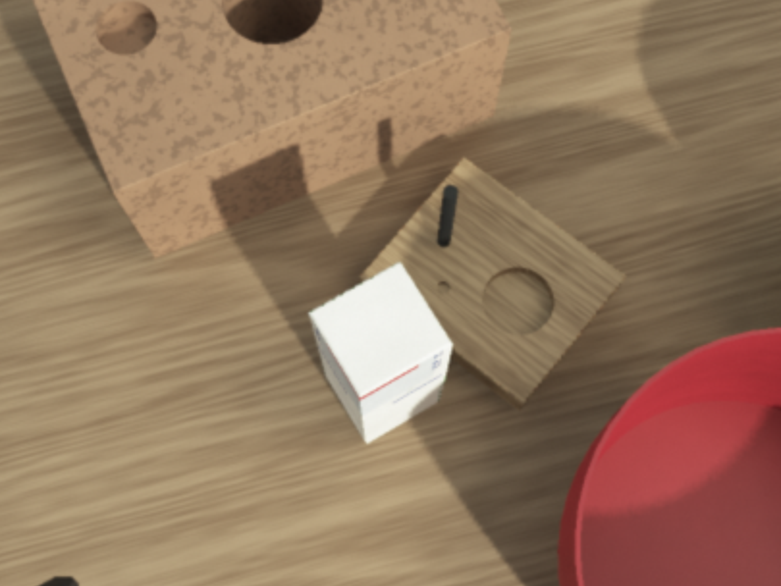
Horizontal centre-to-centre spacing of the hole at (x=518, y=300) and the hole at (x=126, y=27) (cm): 19.1
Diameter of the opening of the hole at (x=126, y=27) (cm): 2.5
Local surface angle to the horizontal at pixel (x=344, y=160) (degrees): 90
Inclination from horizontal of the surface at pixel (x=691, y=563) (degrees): 0
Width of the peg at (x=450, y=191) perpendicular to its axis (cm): 0.6
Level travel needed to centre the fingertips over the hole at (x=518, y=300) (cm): 14.1
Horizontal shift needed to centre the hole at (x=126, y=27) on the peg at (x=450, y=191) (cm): 14.9
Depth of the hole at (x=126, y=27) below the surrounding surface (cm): 0.9
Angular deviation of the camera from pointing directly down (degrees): 19
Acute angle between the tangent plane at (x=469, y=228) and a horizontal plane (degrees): 0
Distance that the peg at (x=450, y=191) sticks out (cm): 5.1
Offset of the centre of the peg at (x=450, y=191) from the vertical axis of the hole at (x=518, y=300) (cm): 4.3
